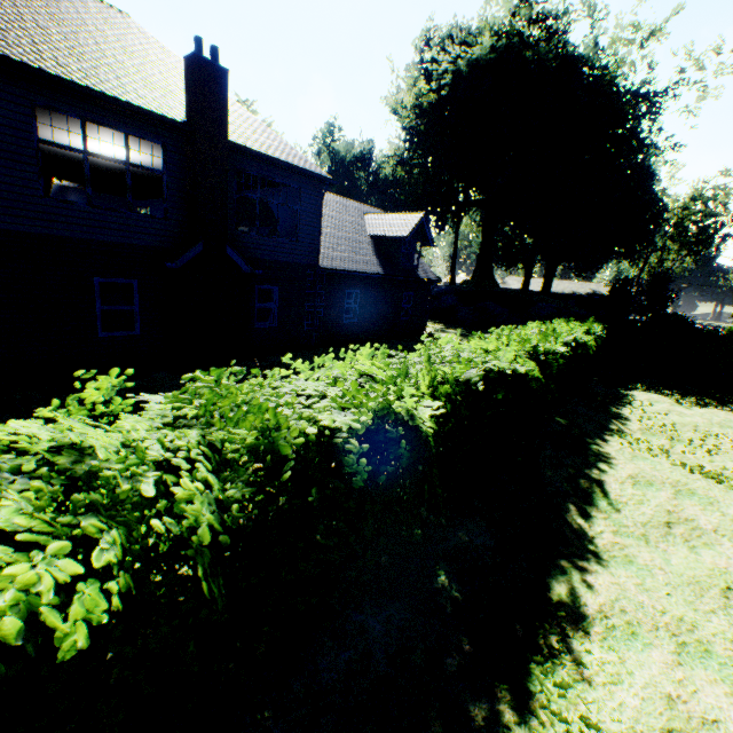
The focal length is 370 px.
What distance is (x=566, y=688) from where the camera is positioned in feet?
11.8

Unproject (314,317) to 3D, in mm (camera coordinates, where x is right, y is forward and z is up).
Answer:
(-2291, 16109, 2140)

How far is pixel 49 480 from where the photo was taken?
2080 mm

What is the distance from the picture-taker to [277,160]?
1264 cm

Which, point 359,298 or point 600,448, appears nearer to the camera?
point 600,448

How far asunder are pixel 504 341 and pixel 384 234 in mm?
14591

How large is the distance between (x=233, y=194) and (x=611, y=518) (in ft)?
43.8

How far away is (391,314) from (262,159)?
34.6 feet

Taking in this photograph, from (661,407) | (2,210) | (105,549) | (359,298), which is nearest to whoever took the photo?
(105,549)

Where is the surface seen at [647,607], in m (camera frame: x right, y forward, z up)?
(3.53, 4.60, -3.03)

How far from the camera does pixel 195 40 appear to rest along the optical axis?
32.9 feet

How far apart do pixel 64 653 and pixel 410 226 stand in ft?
68.4

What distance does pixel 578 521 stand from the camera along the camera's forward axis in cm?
617

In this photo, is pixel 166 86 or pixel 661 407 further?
pixel 661 407

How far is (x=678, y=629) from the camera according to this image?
4.36 meters

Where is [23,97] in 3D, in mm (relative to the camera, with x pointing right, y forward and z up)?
(-7517, 8031, 5885)

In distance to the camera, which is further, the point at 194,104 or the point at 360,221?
the point at 360,221

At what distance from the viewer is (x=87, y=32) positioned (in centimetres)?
1031

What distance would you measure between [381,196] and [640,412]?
200ft

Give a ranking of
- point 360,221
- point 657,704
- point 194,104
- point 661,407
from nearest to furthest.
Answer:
point 657,704
point 194,104
point 661,407
point 360,221

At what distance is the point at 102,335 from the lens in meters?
10.2

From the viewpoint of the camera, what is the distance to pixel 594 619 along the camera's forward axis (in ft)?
14.5

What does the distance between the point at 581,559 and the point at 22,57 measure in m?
14.3
